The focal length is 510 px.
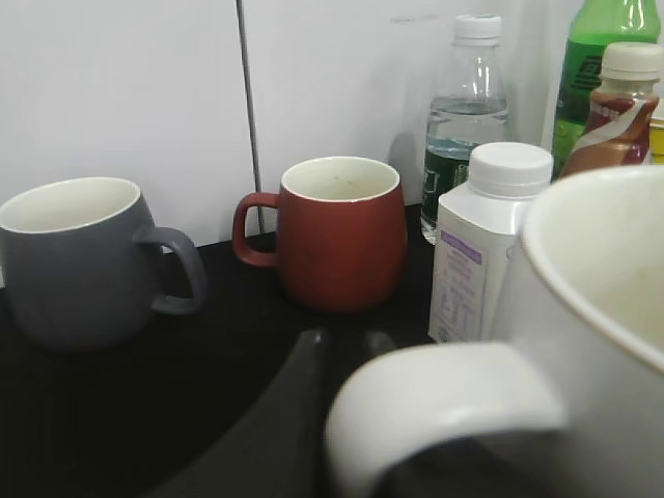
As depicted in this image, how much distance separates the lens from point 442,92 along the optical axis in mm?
382

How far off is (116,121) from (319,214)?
16.6cm

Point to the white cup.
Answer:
[582, 342]

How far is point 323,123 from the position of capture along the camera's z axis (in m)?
0.418

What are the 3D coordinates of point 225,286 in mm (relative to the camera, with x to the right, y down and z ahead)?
(-75, 39, 358)

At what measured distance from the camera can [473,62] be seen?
1.195ft

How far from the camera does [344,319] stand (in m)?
0.324

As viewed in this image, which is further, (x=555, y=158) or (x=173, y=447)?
(x=555, y=158)

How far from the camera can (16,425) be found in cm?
25.5

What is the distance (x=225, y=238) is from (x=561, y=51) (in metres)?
0.356

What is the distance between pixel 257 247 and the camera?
0.409 meters

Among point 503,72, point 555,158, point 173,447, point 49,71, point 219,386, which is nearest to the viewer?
point 173,447

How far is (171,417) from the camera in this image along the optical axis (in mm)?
257

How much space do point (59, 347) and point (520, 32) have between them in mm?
437

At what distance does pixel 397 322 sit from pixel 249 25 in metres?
0.233

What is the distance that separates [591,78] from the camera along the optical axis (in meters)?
0.378

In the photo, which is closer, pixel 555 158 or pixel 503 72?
pixel 555 158

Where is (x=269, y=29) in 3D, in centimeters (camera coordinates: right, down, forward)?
(-4.6, -14.7, 37.4)
